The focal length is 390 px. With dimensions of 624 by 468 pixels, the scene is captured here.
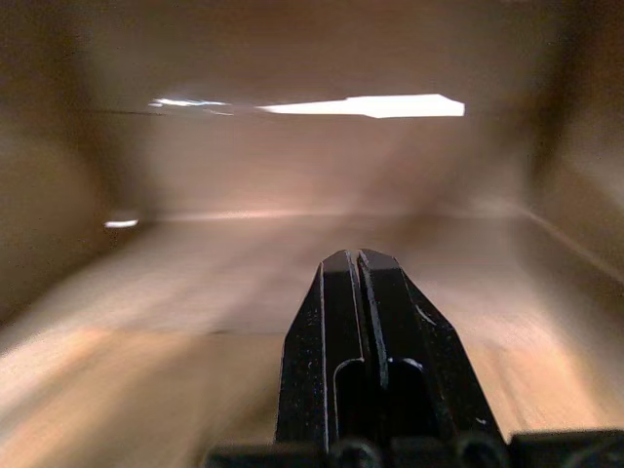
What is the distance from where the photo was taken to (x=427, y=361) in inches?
2.45

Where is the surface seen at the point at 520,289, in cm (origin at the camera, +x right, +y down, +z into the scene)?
(10.5, 2.6, 18.8)

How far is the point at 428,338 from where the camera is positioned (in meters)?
0.066

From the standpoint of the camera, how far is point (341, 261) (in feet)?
0.282

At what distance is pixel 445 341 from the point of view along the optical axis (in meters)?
0.066

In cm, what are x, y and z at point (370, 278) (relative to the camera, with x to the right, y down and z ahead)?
(1.3, 0.9, 7.9)

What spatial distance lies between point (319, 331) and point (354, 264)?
0.022 m

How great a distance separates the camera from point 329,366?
63 millimetres

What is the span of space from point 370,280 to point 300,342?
20 millimetres

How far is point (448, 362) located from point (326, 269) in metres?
0.031

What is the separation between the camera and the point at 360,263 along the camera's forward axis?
85 millimetres

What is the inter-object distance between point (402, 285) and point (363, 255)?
0.013 m

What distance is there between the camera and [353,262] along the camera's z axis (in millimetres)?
88

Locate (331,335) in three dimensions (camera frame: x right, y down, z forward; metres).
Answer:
(0.004, 0.018, 0.068)

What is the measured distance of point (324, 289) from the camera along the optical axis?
0.078m

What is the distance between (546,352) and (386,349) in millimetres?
121

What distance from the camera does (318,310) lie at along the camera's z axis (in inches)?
2.89
